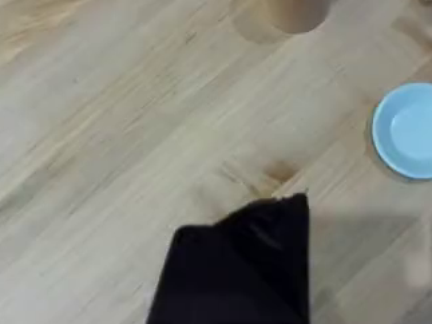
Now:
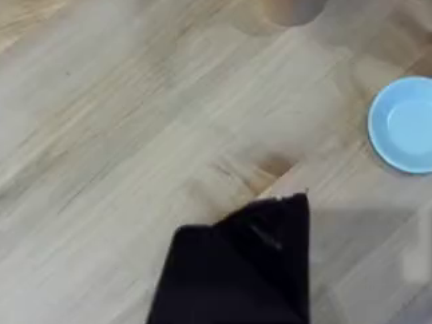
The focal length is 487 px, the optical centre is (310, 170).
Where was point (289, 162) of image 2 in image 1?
[294, 168]
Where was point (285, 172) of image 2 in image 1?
[290, 177]
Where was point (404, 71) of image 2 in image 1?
[408, 77]
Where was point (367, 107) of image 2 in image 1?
[371, 113]
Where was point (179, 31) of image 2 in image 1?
[185, 38]
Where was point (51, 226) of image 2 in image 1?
[58, 232]
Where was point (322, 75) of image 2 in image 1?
[327, 81]
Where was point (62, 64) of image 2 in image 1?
[69, 72]
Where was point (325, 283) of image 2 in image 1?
[328, 287]
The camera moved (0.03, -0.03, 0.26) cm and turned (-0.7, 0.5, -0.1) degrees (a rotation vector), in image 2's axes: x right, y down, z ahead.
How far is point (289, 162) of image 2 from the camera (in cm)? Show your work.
Same point in image 1: (294, 168)
Lens distortion: small
With the camera's turn undone = (294, 168) rotated by (0.7, -0.5, 0.1) degrees = (290, 162)
Disparity in x = 290 − 289 = 1 px, too small to triangulate
Depth by eye ≈ 39.1 cm
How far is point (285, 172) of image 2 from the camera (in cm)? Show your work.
Same point in image 1: (290, 177)
Lens distortion: small
With the camera's turn undone = (290, 177) rotated by (0.7, -0.5, 0.1) degrees = (286, 171)
Disparity in x = 286 − 285 = 1 px, too small to triangulate
Depth by eye ≈ 39.0 cm
